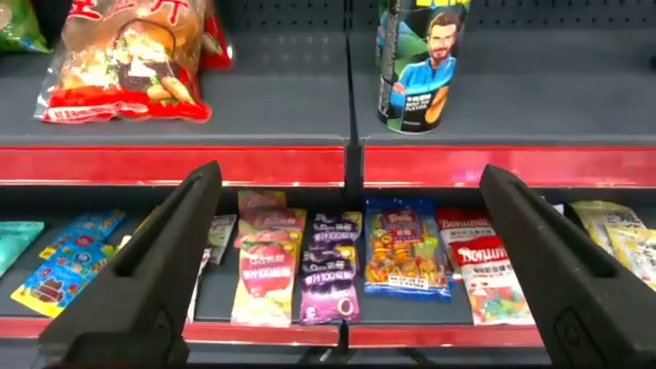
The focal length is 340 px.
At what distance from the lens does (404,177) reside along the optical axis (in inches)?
12.65

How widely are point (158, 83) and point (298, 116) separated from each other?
14.6 centimetres

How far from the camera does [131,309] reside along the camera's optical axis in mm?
68

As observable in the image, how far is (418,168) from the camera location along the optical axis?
31.8 cm

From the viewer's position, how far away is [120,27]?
1.177ft

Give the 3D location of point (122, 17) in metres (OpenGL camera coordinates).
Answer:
(-0.221, 0.179, -0.365)

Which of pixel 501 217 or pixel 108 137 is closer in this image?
pixel 501 217

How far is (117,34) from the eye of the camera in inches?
14.04

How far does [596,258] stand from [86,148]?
0.41m

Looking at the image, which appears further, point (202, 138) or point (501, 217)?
point (202, 138)

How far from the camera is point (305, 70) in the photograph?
432 mm

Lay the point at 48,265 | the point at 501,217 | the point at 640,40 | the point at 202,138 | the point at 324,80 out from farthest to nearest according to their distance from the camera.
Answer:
1. the point at 48,265
2. the point at 640,40
3. the point at 324,80
4. the point at 202,138
5. the point at 501,217

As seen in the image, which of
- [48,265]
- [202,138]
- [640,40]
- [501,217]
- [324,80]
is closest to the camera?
[501,217]

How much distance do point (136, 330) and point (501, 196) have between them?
0.11 meters

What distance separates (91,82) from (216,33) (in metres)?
0.16

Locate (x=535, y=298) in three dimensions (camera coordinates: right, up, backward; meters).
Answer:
(0.058, -0.032, -0.093)

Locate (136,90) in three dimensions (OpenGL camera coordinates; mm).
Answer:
(-197, 96, -347)

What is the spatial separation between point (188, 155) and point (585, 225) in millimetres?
817

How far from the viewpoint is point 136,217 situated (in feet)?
2.51

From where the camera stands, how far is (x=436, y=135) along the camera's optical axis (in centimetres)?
31.9

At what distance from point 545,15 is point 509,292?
468 millimetres

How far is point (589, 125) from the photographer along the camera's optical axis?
331 millimetres

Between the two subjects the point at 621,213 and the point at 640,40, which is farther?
the point at 621,213
